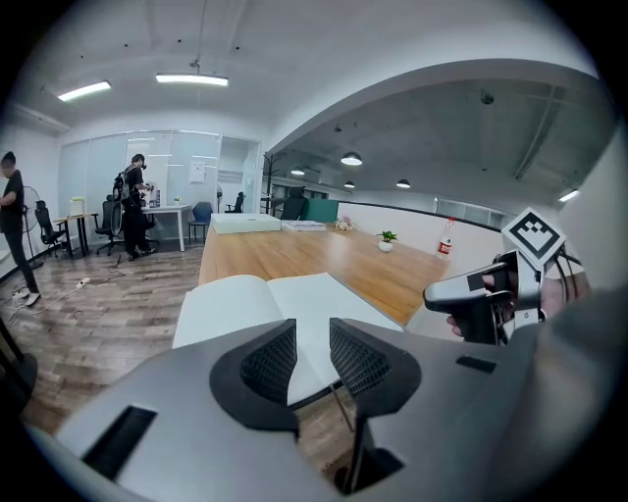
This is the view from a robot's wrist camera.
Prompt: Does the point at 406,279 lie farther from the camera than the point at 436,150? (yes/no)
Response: no

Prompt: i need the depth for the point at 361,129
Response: 3.09 meters

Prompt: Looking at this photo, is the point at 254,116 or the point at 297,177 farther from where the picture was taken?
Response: the point at 297,177

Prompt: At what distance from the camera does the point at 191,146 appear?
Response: 2.30 meters

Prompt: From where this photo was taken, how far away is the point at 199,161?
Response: 2.51 meters

